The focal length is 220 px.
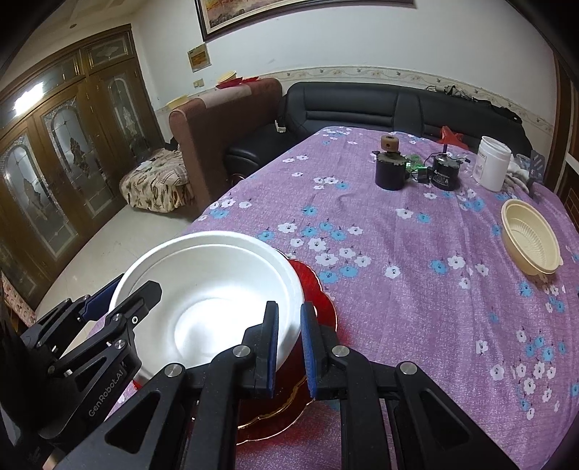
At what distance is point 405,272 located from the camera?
0.240 meters

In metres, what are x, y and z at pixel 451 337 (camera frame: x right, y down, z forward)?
(0.176, 0.094, 0.174)

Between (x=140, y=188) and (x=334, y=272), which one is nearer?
(x=334, y=272)

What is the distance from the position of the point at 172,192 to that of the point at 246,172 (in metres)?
0.657

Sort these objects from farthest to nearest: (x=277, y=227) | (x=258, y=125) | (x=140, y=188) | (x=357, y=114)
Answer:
(x=140, y=188), (x=258, y=125), (x=357, y=114), (x=277, y=227)

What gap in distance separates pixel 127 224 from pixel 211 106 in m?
1.755

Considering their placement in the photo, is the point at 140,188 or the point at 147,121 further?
the point at 147,121

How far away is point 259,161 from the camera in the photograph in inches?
49.71

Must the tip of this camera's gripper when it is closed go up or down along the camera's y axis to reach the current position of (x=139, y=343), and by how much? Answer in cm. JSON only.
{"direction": "down", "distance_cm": 3.7}

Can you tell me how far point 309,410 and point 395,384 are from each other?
13.4 centimetres

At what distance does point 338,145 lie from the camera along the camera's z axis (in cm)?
52.7

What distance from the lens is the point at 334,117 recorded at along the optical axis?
4.263 feet

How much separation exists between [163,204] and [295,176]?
1.727 metres

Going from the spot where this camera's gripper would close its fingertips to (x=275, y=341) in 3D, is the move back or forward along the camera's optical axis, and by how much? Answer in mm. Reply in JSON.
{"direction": "back", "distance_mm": 35}

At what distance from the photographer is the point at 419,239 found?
0.276 metres

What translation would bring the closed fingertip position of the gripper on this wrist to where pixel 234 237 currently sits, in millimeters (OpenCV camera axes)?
(-46, -47, 64)

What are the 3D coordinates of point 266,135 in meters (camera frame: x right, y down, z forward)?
(-0.137, -0.793, 1.400)

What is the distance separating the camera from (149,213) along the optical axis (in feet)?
6.832

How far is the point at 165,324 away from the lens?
0.562 feet

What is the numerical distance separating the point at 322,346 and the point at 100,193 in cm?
330.6

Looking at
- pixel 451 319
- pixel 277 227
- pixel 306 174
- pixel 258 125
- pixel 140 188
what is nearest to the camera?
pixel 451 319

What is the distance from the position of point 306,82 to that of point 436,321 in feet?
5.831

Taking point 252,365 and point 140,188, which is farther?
point 140,188

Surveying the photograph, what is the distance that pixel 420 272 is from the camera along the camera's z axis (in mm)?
240

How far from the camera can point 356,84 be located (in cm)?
118.2

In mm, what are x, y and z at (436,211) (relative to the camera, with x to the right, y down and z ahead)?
(251, -63, 305)

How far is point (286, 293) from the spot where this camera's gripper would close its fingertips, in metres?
0.025
